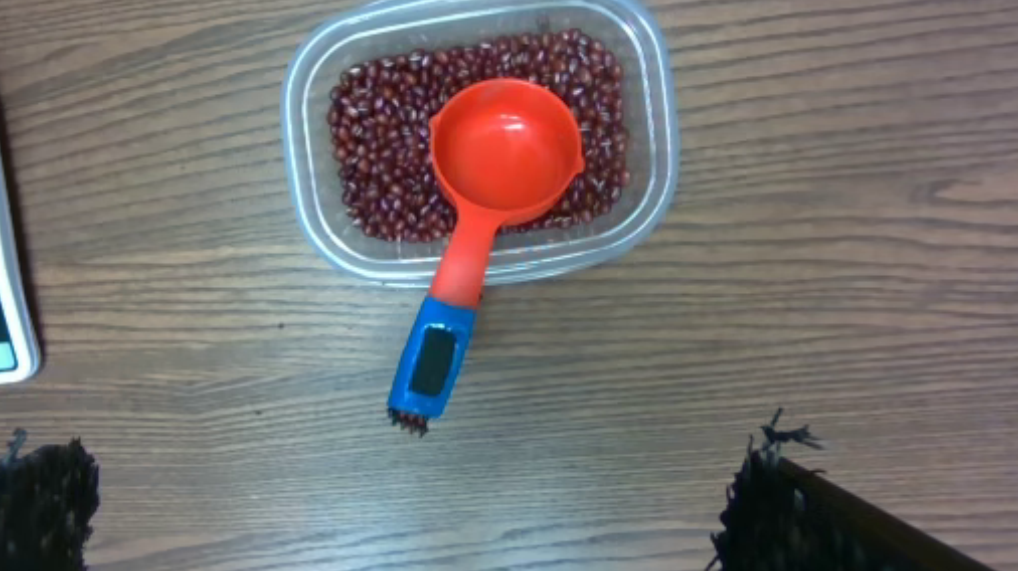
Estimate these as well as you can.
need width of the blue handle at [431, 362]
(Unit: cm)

Approx. 2.2 cm

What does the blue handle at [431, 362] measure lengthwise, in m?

Approx. 0.044 m

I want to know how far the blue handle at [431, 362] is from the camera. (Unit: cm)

Approx. 25.6 cm

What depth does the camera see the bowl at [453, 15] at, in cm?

Approx. 26.8 cm

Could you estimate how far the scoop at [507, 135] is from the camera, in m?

Approx. 0.285 m

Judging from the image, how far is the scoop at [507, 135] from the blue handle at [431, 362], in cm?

Approx. 10.4 cm

